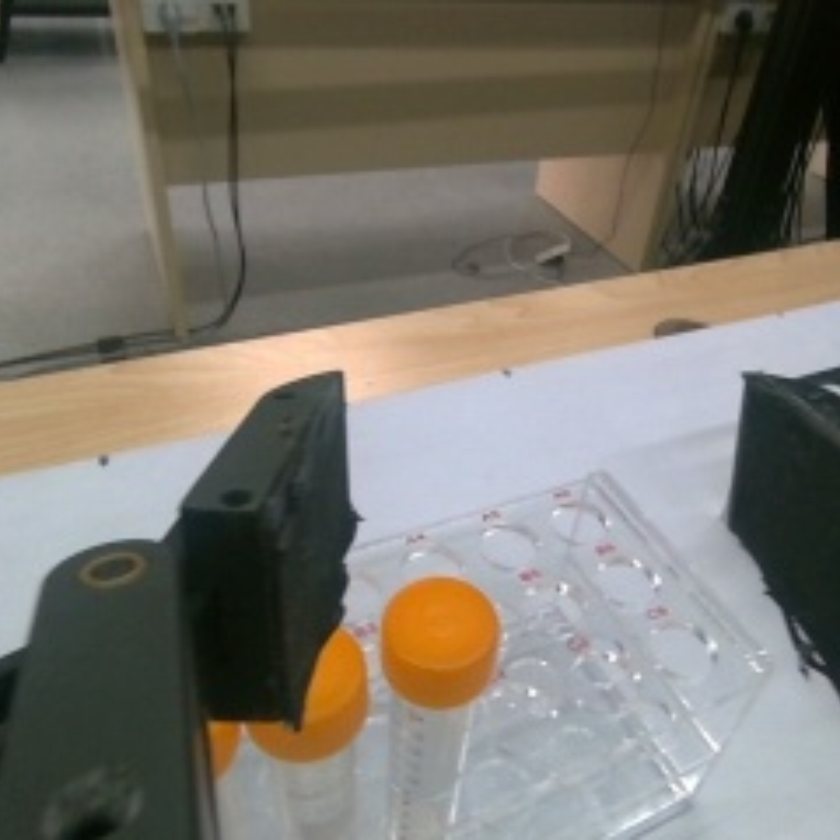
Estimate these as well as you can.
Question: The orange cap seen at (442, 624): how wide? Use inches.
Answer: That'd be about 0.8 in.

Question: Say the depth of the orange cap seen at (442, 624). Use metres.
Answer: The camera is 0.132 m from the orange cap seen at (442, 624).

